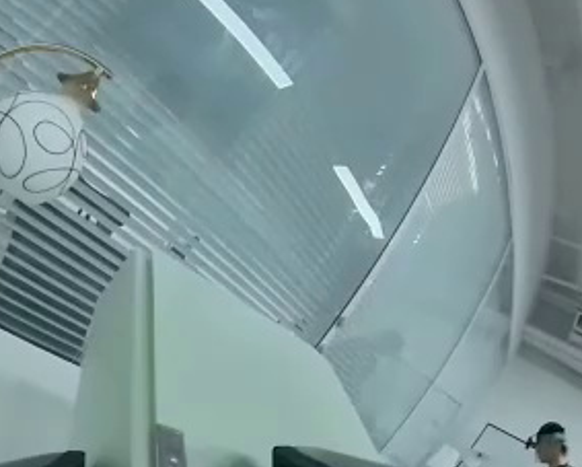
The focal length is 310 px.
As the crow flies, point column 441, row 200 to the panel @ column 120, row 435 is 1144 mm.
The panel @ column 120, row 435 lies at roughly 62 mm from the camera.
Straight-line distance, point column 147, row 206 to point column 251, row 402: 441 mm.
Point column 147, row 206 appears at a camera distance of 471 mm.
